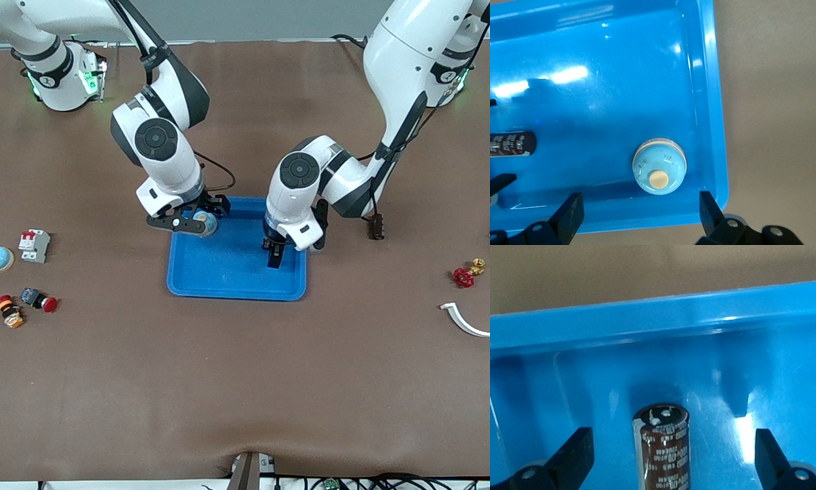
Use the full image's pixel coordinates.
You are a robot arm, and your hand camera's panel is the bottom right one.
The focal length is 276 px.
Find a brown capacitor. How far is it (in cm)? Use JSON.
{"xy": [664, 452], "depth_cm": 13.5}
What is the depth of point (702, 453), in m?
0.169
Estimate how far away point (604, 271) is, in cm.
14.5
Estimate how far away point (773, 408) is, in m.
0.164
